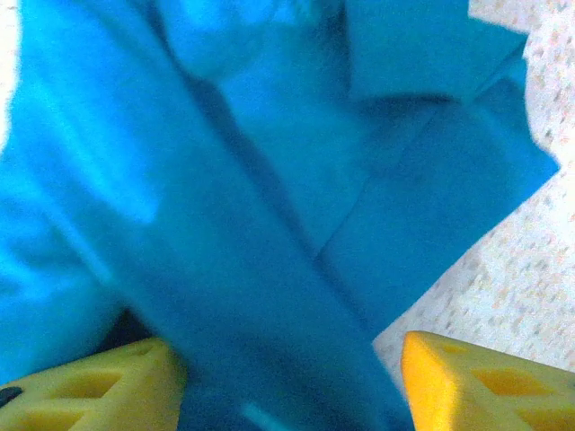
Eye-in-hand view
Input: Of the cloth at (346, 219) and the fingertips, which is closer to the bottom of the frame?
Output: The fingertips
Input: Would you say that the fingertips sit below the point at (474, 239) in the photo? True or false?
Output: True
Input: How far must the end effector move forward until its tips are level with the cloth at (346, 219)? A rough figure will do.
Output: 4 cm
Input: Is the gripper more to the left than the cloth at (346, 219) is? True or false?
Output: True
